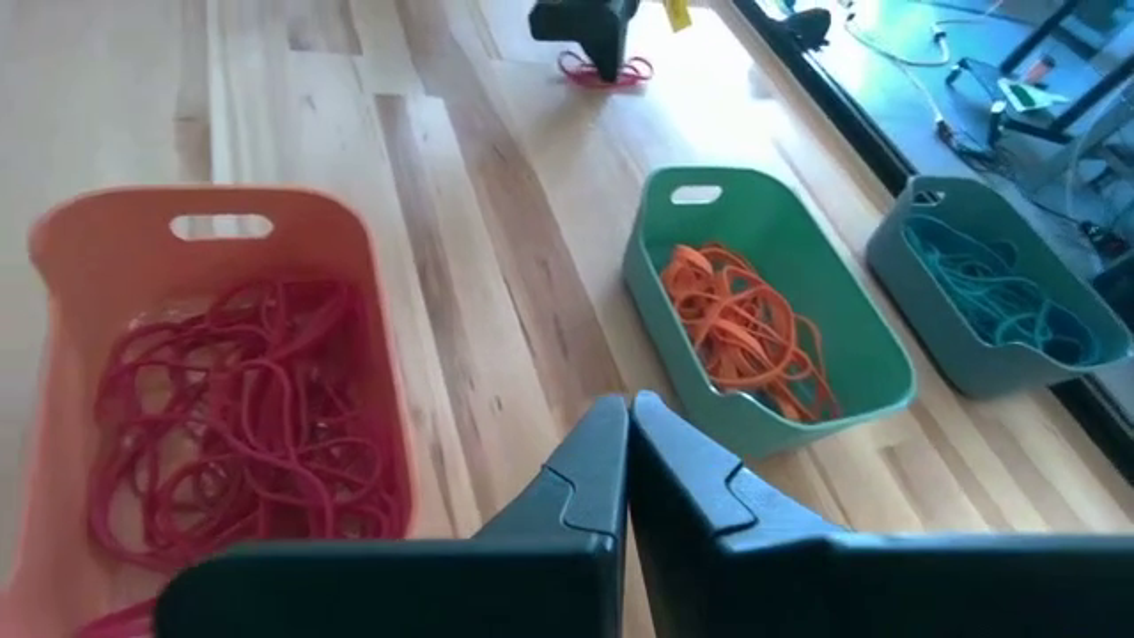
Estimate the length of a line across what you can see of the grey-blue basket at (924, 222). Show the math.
True span: about 14.3 cm
Opposite edges: (897, 201), (1066, 380)
Span in pixels = sqrt((1066 - 897)^2 + (380 - 201)^2) = 246 px
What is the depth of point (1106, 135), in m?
2.529
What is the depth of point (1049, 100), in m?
2.821
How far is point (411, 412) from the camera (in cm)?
24.8
